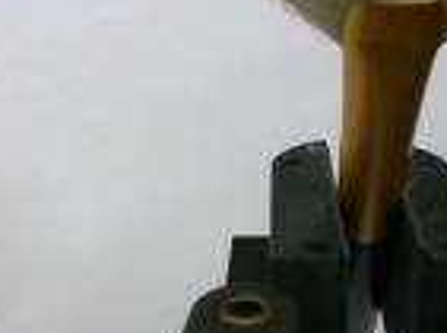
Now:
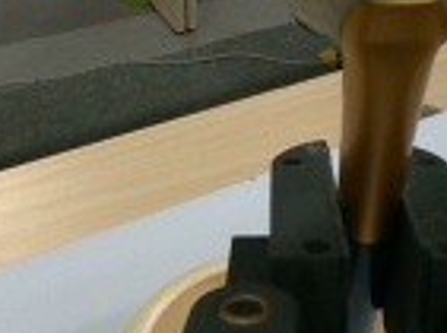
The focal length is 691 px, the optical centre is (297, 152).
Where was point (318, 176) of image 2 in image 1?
on the gripper
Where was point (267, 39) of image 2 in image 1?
out of view
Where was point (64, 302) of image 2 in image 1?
out of view
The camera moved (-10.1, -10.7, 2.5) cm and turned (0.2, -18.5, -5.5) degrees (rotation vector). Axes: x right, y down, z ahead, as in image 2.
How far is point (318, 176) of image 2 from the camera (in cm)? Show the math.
In image 1: it moves with the camera, so can't triangulate
Estimated depth: about 11.0 cm
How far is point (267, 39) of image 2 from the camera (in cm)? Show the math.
In image 1: out of view, so can't triangulate
Estimated depth: about 181.0 cm
